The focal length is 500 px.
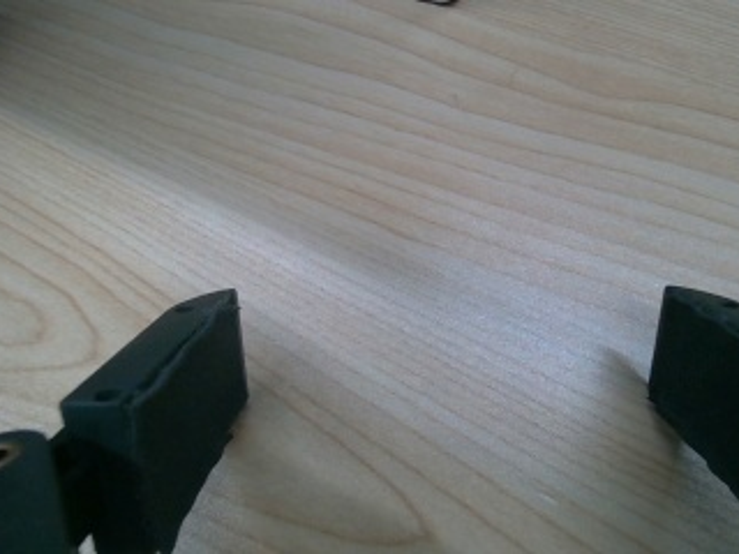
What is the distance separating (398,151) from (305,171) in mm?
25

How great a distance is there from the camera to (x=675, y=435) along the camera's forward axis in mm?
94

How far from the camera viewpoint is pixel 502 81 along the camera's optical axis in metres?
0.14

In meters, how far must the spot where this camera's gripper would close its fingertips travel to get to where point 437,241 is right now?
0.02

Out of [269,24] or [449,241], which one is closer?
[449,241]

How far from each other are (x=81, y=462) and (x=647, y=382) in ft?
0.32

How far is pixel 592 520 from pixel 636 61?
129 millimetres

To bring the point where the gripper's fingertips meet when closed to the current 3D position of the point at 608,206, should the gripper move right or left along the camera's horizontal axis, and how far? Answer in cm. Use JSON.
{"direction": "right", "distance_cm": 4.2}

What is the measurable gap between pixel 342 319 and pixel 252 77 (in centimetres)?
8.2

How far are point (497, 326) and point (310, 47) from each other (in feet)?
0.34

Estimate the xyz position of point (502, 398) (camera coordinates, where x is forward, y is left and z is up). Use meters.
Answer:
(0.099, -0.027, -0.024)

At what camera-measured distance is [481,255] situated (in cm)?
11.5

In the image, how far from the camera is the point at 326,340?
0.11 m

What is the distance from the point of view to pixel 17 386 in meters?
0.11

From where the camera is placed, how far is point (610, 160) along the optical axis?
0.416 ft

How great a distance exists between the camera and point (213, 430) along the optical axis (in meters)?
0.08

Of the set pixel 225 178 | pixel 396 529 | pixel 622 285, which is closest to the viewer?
pixel 396 529

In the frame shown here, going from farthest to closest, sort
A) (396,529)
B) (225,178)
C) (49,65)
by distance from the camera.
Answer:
(49,65)
(225,178)
(396,529)

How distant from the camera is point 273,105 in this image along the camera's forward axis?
14.2 cm

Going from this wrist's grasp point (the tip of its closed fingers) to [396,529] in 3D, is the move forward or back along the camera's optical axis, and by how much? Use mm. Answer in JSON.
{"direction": "back", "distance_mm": 22}

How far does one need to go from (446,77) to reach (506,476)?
109 millimetres

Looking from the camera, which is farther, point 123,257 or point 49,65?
point 49,65

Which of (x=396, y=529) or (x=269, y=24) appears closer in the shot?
(x=396, y=529)

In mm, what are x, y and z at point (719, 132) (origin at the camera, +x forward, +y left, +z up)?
(130, -95, 39)

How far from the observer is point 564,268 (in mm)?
113

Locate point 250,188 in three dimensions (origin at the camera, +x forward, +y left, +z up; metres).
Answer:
(0.128, 0.030, 0.022)

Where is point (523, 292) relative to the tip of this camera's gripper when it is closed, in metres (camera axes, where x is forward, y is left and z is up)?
(-0.001, -0.018, 0.003)
